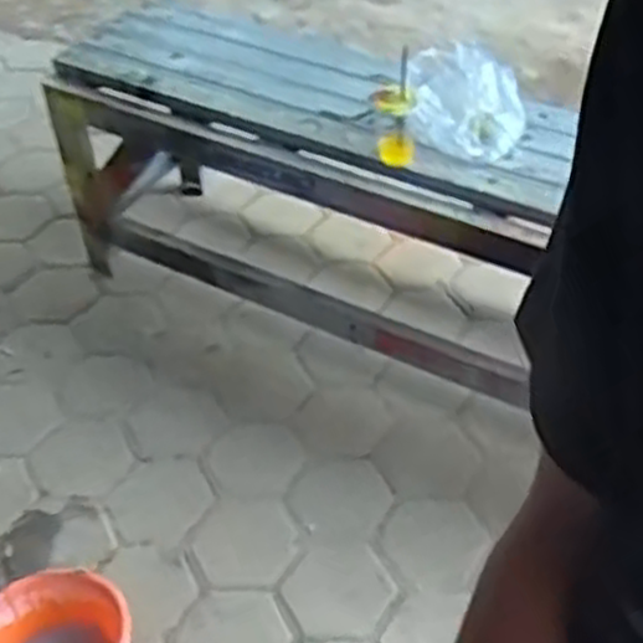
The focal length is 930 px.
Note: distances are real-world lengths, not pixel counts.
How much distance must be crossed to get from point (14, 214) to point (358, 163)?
46.25 inches

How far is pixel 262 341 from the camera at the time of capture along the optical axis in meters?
2.019

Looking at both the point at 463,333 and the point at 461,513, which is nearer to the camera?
the point at 461,513

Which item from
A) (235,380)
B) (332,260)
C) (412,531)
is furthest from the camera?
(332,260)

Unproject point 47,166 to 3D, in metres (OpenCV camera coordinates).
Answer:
(-0.768, -0.433, 2.674)

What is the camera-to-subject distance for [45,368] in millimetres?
2063

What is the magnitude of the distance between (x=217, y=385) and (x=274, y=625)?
0.573 metres

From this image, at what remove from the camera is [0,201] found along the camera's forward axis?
2.528m

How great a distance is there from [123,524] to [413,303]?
0.820 meters

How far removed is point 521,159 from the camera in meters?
1.617

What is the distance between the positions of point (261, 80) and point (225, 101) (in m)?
0.089

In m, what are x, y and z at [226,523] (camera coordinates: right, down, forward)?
(-0.178, 0.378, 1.734)

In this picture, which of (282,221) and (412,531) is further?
(282,221)

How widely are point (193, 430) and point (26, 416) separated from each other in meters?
0.360

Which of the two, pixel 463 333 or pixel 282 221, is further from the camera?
pixel 282 221

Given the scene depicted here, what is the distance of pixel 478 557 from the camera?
5.358ft

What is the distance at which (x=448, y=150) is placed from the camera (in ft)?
5.237

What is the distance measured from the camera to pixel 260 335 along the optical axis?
2027mm

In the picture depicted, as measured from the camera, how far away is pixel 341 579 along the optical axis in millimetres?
1621

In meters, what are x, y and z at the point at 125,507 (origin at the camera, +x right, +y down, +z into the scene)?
(-0.371, 0.352, 1.767)

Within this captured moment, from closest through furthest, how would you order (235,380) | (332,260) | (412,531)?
(412,531) < (235,380) < (332,260)

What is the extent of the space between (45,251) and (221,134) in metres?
0.692

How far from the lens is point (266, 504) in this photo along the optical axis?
5.769ft
